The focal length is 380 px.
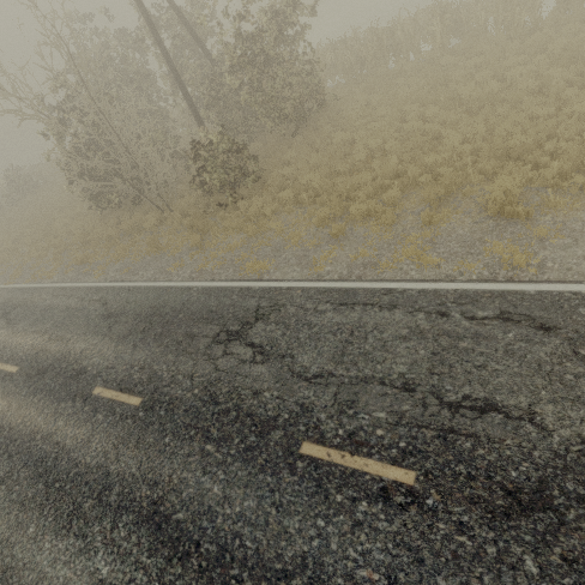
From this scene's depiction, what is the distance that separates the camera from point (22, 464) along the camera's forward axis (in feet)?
28.4

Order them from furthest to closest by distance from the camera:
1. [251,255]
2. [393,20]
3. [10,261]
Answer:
[10,261] → [393,20] → [251,255]

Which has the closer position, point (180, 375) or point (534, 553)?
point (534, 553)

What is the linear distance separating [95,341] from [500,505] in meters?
10.2

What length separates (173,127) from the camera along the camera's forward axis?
20.6m

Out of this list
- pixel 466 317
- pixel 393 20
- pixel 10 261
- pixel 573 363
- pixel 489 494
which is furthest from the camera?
pixel 10 261

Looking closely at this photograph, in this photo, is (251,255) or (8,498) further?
(251,255)

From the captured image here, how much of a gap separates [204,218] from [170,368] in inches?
279

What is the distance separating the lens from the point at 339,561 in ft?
16.7

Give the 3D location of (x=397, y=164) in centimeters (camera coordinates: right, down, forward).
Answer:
(320, -396, 1166)

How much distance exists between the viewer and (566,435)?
5.05 meters

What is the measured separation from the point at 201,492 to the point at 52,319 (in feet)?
31.7

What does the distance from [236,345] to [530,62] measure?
41.5ft

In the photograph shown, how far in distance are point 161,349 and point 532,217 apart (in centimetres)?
885

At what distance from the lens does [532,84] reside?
11.0 m

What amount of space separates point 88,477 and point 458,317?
302 inches

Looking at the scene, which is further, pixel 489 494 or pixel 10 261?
pixel 10 261

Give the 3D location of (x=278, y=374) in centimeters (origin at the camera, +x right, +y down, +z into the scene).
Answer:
(-28, 155, 750)

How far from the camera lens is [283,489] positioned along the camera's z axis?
19.6ft

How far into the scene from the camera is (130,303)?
11.7 metres

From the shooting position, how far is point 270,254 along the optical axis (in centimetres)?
1089

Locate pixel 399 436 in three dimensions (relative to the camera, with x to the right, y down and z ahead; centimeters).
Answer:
(156, 210, 583)

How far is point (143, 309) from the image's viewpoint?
1113 centimetres
